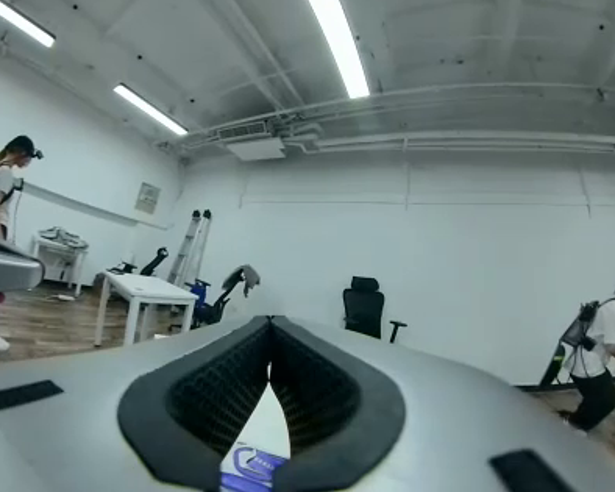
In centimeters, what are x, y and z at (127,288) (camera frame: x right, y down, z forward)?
(-131.7, 37.0, 147.2)

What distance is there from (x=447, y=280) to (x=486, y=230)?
29.27 inches

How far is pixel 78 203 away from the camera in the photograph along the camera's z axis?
263.1 cm

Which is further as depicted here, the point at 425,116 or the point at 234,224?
the point at 234,224

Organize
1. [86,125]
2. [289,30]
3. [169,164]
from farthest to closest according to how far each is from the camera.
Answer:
[169,164], [86,125], [289,30]

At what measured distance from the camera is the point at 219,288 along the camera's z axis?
142.95 inches

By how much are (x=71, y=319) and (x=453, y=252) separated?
4.446 meters

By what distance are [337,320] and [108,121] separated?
15.484 feet

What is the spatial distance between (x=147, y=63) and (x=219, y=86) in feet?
3.453

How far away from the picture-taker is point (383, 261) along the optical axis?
2.912m

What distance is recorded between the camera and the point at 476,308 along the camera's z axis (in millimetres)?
2453

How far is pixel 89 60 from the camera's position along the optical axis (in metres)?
1.722

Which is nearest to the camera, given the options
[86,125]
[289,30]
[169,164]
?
[289,30]

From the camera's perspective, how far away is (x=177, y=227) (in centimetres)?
420.6

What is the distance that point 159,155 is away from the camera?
12.353 ft

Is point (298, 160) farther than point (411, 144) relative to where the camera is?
Yes

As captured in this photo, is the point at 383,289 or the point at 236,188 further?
the point at 236,188

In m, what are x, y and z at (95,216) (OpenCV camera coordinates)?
(-3.435, -0.344, 2.930)

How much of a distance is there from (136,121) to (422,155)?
459.7 cm

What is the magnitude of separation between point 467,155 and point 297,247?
2603mm

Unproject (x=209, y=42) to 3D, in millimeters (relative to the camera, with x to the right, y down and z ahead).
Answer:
(-1053, -2270, 1887)

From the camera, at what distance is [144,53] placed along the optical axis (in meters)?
1.874

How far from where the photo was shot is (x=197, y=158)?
4.386 meters
